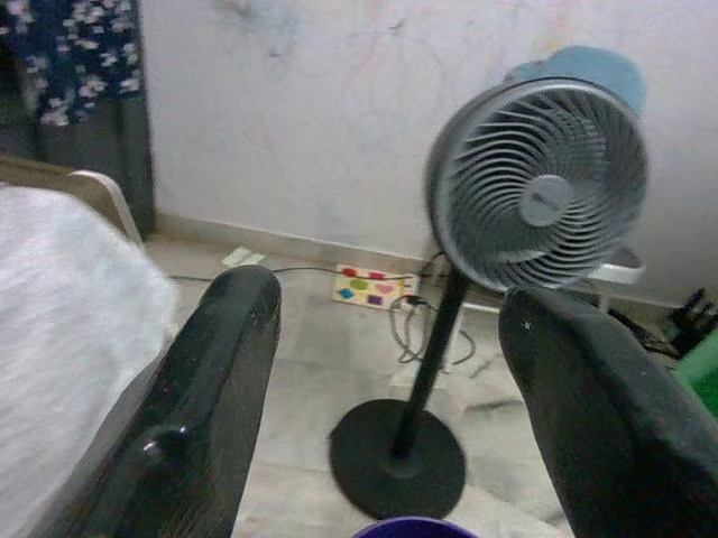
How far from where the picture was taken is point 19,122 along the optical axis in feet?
2.662

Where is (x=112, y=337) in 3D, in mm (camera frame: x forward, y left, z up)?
(249, 138, -37)

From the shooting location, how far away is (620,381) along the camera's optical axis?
63 mm

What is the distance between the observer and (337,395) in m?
1.060

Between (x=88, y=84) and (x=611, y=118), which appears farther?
(x=88, y=84)

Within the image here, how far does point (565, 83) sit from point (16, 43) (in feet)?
2.545

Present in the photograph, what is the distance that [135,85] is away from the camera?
0.994m

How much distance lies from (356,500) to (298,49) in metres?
1.076

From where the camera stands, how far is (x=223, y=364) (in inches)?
2.48

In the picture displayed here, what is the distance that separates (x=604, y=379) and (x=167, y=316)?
0.909 ft

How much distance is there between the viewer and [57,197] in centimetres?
26.7

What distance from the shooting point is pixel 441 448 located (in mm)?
983

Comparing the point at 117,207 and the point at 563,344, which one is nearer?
the point at 563,344

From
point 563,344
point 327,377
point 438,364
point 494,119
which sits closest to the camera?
point 563,344

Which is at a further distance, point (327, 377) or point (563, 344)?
point (327, 377)

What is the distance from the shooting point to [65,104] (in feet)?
2.481

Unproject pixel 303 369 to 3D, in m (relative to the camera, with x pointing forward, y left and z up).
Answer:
(1.102, 0.145, -0.239)

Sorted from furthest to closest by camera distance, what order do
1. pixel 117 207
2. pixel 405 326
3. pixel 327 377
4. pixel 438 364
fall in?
1. pixel 405 326
2. pixel 327 377
3. pixel 438 364
4. pixel 117 207

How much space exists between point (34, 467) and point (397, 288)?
1.255 meters

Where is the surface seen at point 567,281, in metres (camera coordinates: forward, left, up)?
(0.586, -0.262, -0.015)

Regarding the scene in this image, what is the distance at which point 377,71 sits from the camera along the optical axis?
1214mm

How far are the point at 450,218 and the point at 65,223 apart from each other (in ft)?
1.324
